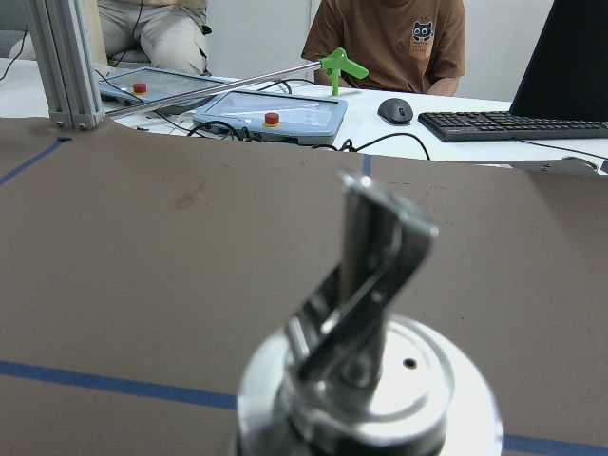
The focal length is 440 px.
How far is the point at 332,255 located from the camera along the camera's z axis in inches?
15.89

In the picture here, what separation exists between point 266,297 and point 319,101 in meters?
0.750

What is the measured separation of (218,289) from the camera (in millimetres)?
357

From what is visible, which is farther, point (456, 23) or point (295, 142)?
point (456, 23)

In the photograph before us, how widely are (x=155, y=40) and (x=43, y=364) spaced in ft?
4.454

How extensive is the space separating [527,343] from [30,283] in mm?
387

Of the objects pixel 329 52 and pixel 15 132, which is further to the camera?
pixel 329 52

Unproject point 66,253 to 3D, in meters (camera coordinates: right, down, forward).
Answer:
(-0.209, 0.023, 0.385)

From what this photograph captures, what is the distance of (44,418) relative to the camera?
0.255m

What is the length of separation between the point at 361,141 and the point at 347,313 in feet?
2.501

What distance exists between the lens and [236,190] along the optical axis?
1.626 ft

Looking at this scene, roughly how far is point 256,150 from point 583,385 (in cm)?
43.8

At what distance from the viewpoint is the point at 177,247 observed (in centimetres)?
40.0

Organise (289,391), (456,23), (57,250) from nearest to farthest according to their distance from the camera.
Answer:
1. (289,391)
2. (57,250)
3. (456,23)

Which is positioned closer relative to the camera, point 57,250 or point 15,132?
point 57,250

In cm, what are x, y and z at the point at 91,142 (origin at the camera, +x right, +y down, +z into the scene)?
(-28.0, -11.1, 57.7)

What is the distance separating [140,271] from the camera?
371 mm

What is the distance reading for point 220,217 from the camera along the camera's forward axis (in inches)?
17.59

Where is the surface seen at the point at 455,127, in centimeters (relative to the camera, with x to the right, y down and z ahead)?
(32.4, -21.3, 94.6)

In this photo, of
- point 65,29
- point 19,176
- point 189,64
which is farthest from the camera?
point 189,64

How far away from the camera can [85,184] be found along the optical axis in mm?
487

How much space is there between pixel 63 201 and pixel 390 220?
0.397 metres

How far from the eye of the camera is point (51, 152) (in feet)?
1.792
